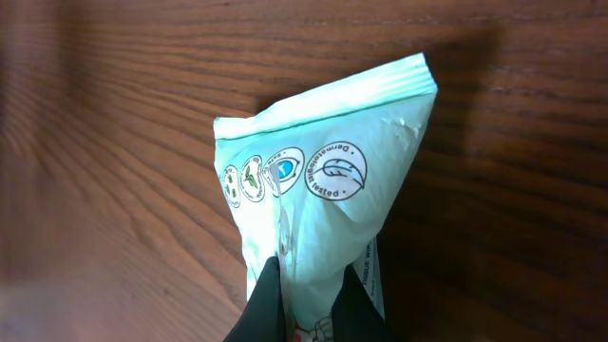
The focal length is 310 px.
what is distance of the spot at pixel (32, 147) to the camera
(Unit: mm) It's 315mm away.
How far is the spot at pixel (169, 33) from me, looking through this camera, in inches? That's 7.0in.
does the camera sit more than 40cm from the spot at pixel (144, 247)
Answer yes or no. no
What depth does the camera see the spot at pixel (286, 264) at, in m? The spot at pixel (286, 264) sits about 0.081m away.
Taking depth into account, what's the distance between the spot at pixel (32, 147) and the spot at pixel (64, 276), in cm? About 14.6cm apart.
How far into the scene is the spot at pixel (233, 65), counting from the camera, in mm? The camera is 146mm from the spot at pixel (233, 65).
